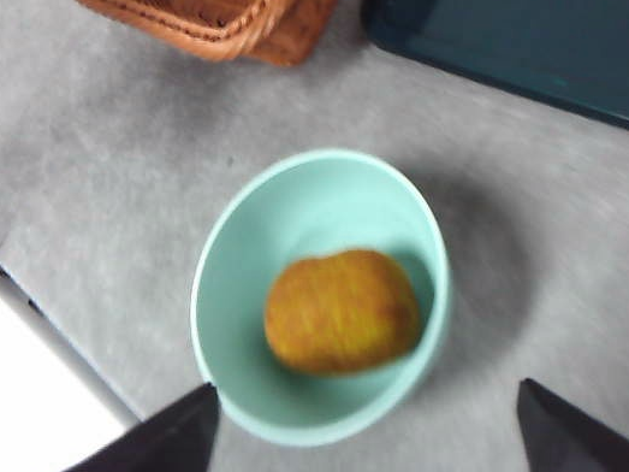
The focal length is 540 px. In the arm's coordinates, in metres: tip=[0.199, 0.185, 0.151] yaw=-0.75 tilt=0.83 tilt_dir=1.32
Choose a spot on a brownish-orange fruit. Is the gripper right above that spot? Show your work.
Brownish-orange fruit: at (342, 311)
Going straight down, the gripper lands at: (505, 427)
Gap right in the image ~ -0.053 m
Gap up in the image ~ 0.045 m
Image right, in the arm's axes = (cos(yaw), sin(yaw)) = (cos(-0.75), sin(-0.75)) = (0.732, -0.682)
Image up, in the arm's axes = (-sin(yaw), cos(yaw)) = (0.682, 0.732)
Move = gap right * image right + gap up * image up = -0.053 * (0.732, -0.682) + 0.045 * (0.682, 0.732) = (-0.008, 0.069) m
Target = tip + move = (0.199, 0.185) + (-0.008, 0.069) = (0.191, 0.254) m
Length of the move = sqrt((-0.008)**2 + 0.069**2) = 0.069 m
Lined up (within 0.02 m)? 0.069 >= 0.02, so no
